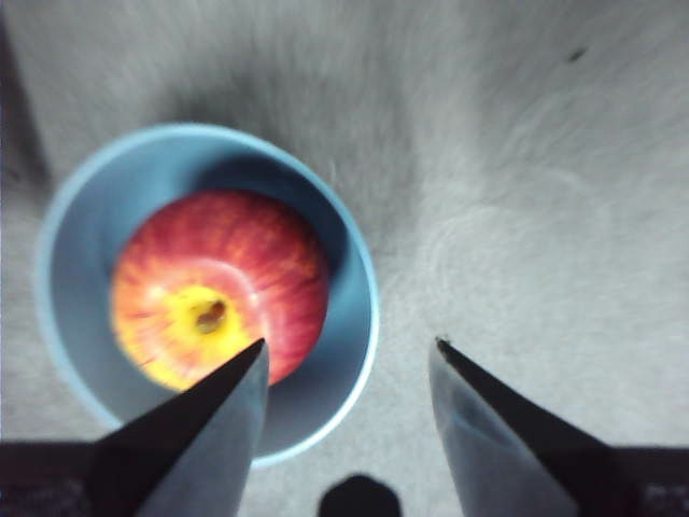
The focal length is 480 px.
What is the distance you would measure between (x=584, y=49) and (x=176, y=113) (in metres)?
0.17

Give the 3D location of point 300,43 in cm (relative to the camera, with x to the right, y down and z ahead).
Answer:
(-2.2, -8.9, 20.4)

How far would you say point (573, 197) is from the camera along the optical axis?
0.668 ft

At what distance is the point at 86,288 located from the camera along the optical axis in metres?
0.18

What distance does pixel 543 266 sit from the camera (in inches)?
8.28

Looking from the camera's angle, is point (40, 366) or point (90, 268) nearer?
point (90, 268)

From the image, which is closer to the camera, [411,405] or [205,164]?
[205,164]

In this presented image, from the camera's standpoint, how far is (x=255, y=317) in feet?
0.53

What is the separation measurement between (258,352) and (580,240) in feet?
0.50

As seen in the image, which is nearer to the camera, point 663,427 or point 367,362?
point 367,362

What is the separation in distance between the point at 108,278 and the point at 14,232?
8.1cm

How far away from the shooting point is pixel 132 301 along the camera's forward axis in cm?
16.3

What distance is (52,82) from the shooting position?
0.22 m

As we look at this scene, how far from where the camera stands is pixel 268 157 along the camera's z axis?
176 mm

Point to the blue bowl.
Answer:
(355,269)

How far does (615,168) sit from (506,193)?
1.72 inches

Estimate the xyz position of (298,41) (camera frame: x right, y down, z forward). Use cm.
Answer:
(-2.3, -9.0, 20.3)

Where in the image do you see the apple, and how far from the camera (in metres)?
[221,285], 0.160 metres

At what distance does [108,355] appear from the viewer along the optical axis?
0.19 metres
